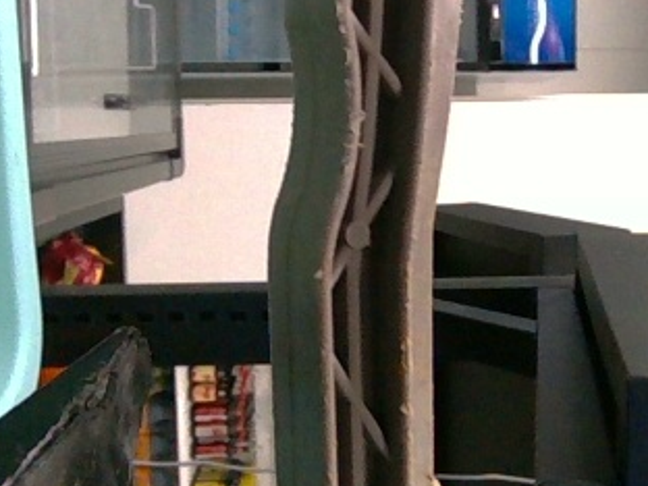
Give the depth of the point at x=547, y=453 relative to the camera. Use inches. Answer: Looks like 12.5 in.
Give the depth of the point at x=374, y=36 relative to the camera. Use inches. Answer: Looks like 3.4 in.
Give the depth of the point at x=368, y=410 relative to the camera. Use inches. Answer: Looks like 3.6 in.
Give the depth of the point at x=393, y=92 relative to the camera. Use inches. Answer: Looks like 3.4 in.
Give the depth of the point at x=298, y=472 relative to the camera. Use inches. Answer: Looks like 3.5 in.
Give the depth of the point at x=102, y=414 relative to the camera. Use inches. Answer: Looks like 3.5 in.
